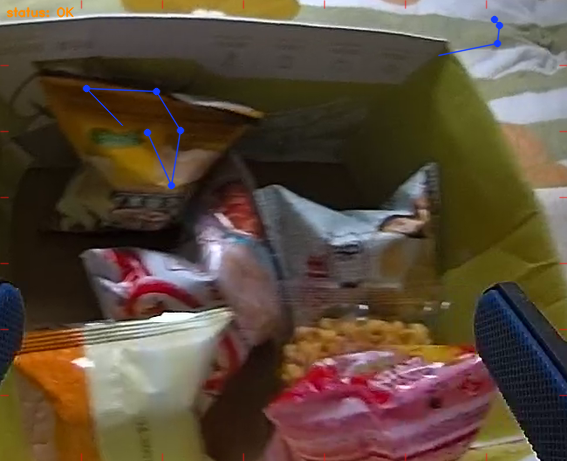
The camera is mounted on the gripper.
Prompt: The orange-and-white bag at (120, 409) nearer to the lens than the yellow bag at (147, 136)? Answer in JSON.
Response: {"estimate": true}

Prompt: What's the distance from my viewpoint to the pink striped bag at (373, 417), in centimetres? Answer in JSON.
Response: {"estimate_cm": 20.9}

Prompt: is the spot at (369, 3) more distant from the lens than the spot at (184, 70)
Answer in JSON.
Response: {"estimate": true}

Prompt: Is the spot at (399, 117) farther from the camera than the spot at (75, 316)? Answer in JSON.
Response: {"estimate": true}

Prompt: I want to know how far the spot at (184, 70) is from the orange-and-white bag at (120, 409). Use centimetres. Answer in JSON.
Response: {"estimate_cm": 19.3}

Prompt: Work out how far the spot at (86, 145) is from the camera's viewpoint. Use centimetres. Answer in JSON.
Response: {"estimate_cm": 25.1}

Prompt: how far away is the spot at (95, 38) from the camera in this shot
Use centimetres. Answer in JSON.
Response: {"estimate_cm": 26.8}

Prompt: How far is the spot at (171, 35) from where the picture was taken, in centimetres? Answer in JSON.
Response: {"estimate_cm": 28.0}

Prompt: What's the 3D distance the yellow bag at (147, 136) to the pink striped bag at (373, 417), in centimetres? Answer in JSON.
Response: {"estimate_cm": 17.2}

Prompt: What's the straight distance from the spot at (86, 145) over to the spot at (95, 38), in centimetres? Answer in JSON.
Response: {"estimate_cm": 6.5}

